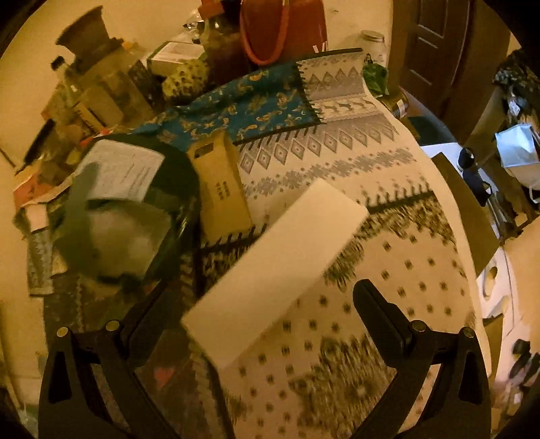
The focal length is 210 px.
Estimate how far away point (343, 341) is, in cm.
12.2
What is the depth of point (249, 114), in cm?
22.1
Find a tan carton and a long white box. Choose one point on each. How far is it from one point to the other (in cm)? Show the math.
Tan carton: pixel (221, 192), depth ≈ 16.1 cm
Long white box: pixel (277, 260), depth ≈ 14.4 cm
Offset in the image plane ≈ 6.6 cm
Depth offset = 16.1 − 14.4 = 1.7 cm
Total distance = √(offset in the image plane² + depth offset²) = √(6.6² + 1.7²) = 6.8 cm
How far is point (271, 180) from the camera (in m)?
0.184
